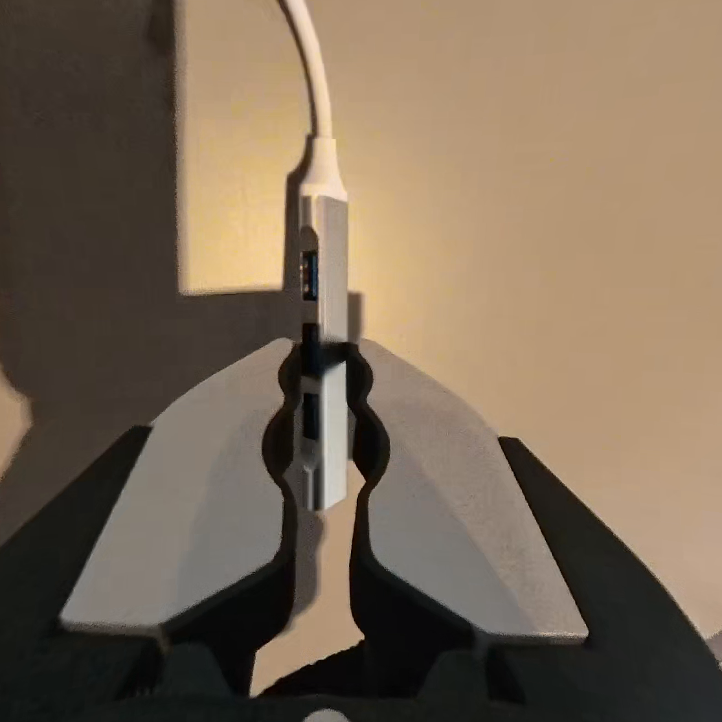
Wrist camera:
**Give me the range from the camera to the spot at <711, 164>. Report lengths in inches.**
7.0 in

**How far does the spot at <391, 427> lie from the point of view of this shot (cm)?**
9.7 cm

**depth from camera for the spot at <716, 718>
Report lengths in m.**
0.059 m

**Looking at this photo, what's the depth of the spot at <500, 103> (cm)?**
15.2 cm

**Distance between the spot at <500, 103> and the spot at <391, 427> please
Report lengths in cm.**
10.6 cm

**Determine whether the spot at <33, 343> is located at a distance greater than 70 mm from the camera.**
Yes

